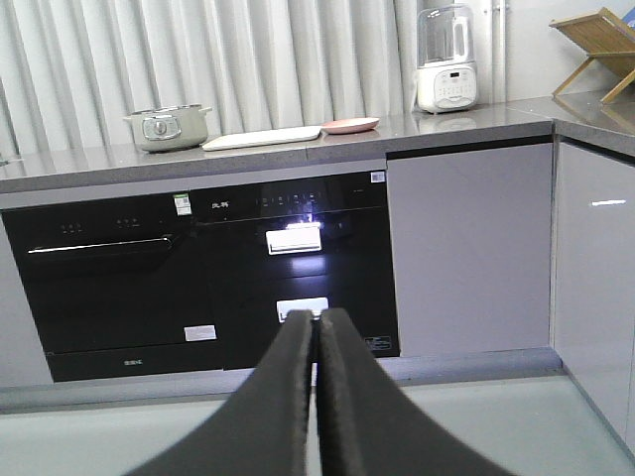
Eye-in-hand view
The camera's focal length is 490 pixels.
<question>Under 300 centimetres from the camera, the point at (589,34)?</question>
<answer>yes</answer>
